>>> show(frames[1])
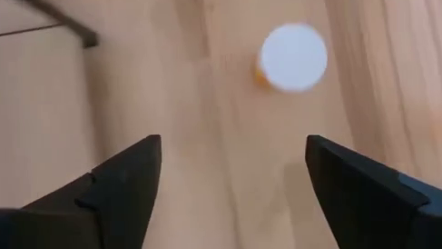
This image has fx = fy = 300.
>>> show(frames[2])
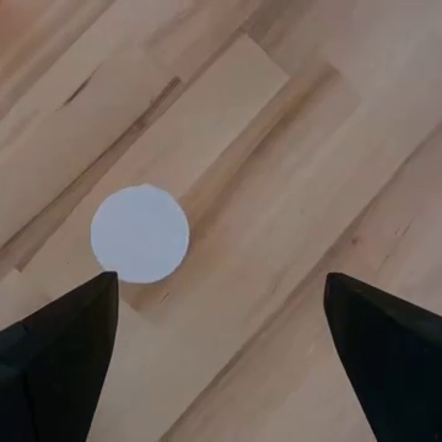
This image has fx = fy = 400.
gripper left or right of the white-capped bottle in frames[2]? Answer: right
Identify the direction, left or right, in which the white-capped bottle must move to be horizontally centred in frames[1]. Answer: left
